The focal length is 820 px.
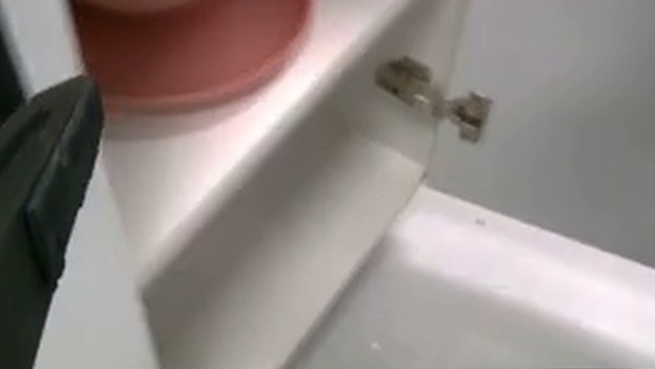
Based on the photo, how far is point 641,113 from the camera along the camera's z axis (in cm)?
64.9

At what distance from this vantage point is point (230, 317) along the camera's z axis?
0.697m

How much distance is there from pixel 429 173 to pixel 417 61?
13.5 centimetres

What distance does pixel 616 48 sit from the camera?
0.615m

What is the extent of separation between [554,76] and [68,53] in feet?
1.605

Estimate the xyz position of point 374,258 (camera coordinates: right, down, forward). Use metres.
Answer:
(0.052, 0.078, 0.883)

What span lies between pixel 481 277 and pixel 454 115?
22.7 cm

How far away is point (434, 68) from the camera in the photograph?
2.308 feet

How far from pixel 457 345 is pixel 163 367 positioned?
0.308 metres

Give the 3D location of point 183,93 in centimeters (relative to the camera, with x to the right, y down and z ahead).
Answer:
(-7.6, -4.9, 43.9)

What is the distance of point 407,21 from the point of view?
0.680 metres

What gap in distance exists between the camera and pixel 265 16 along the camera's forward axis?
478mm

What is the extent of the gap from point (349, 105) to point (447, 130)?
0.324 feet

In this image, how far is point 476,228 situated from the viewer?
0.915 meters

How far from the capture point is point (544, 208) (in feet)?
2.531

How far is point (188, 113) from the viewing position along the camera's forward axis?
17.63 inches

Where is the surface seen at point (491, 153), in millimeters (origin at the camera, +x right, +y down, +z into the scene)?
(151, -29, 745)

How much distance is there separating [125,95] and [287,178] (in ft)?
1.181
